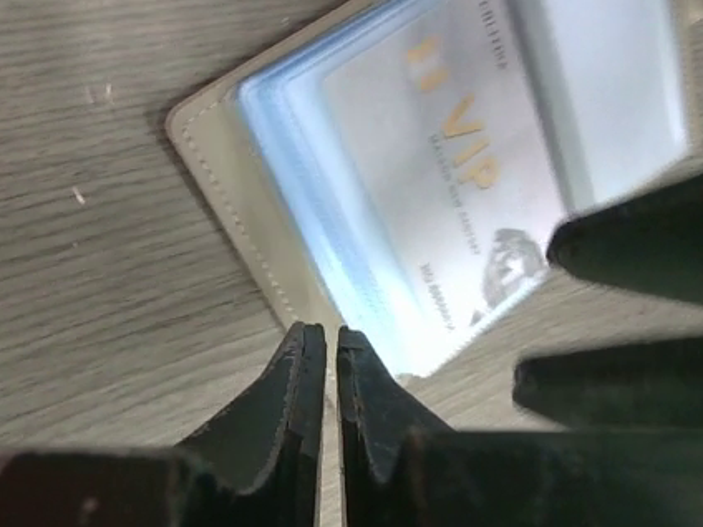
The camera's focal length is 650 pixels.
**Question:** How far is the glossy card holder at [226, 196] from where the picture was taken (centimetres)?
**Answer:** 15.4

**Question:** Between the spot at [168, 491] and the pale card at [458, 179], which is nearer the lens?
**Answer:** spot at [168, 491]

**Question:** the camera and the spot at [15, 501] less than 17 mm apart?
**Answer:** no

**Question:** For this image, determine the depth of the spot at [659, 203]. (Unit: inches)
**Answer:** 5.0

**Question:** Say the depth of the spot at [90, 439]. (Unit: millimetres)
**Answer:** 156

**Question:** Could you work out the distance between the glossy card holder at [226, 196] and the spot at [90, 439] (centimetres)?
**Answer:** 6.7

